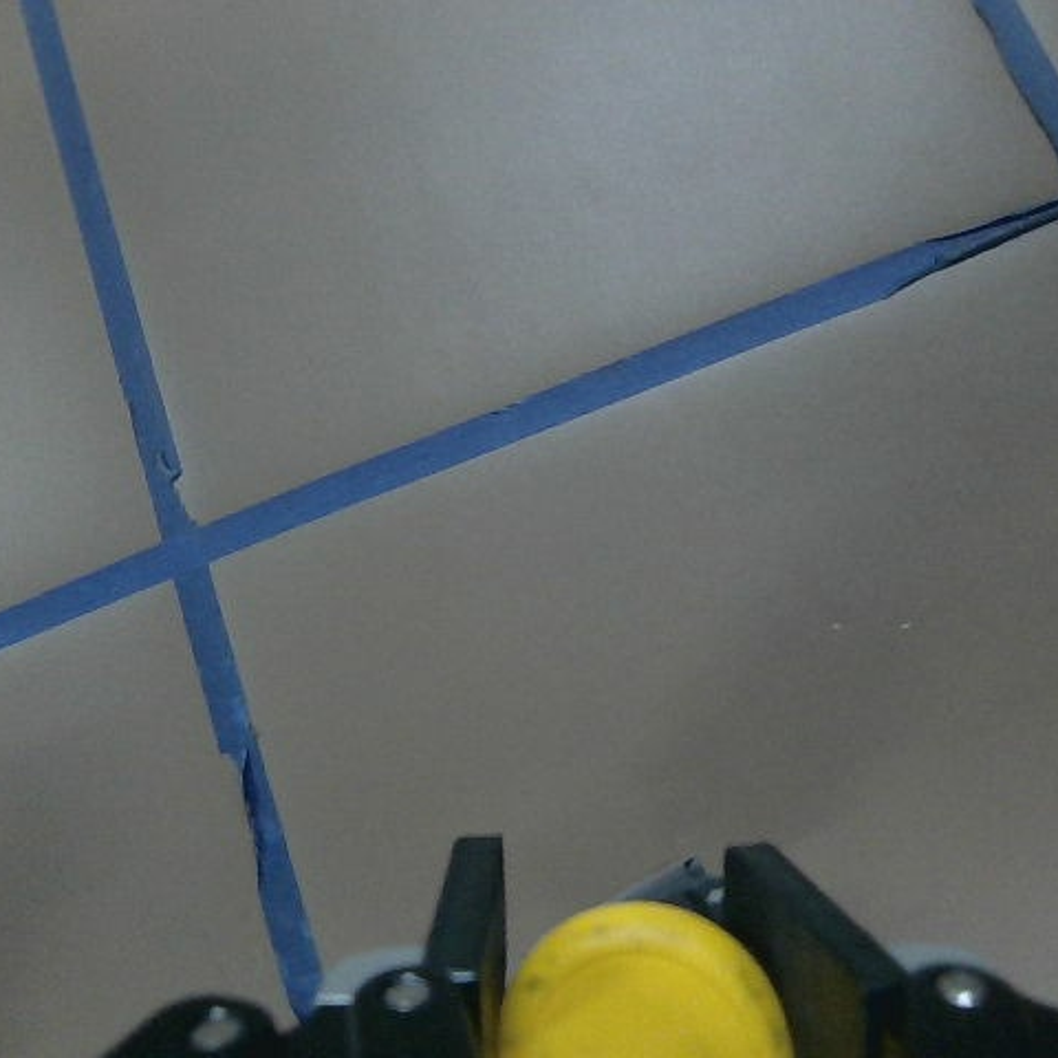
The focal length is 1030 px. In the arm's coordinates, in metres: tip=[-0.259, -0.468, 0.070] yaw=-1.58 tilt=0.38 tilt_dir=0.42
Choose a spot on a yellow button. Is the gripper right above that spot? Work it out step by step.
Yellow button: pixel (638, 979)
Where the gripper would land: (617, 898)
Offset right in the picture: about 0.006 m
Offset up in the picture: about -0.006 m
Picture right, in the arm's axes = (cos(yaw), sin(yaw)) = (cos(-1.58), sin(-1.58)) = (-0.009, -1.000)
Picture up, in the arm's axes = (-sin(yaw), cos(yaw)) = (1.000, -0.009)
Move = offset right * picture right + offset up * picture up = 0.006 * (-0.009, -1.000) + (-0.006) * (1.000, -0.009) = (-0.006, -0.006) m
New position = tip + move = (-0.259, -0.468) + (-0.006, -0.006) = (-0.265, -0.474) m
Length of the move = sqrt((-0.006)^2 + (-0.006)^2) = 0.008 m
Lined up (within 0.02 m)? 0.008 < 0.02, so yes
